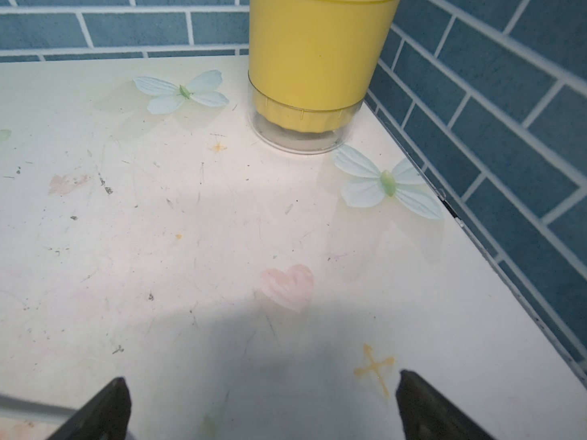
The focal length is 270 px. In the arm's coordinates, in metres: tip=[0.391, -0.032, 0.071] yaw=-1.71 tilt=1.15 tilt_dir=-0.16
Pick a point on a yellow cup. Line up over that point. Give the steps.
Yellow cup: at (319, 23)
Spot straight below the gripper: (253, 413)
Error right in the image ≈ 0.036 m
Error up in the image ≈ 0.189 m
Image right, in the arm's axes = (cos(yaw), sin(yaw)) = (cos(-1.71), sin(-1.71)) = (-0.139, -0.990)
Image up, in the arm's axes = (-sin(yaw), cos(yaw)) = (0.990, -0.139)
Move = error right * image right + error up * image up = 0.036 * (-0.139, -0.990) + 0.189 * (0.990, -0.139) = (0.182, -0.062) m
Target = tip + move = (0.391, -0.032) + (0.182, -0.062) = (0.573, -0.094) m
Distance to move = sqrt(0.182^2 + (-0.062)^2) = 0.192 m
Lined up before the move (within 0.02 m)? 0.192 >= 0.02, so no
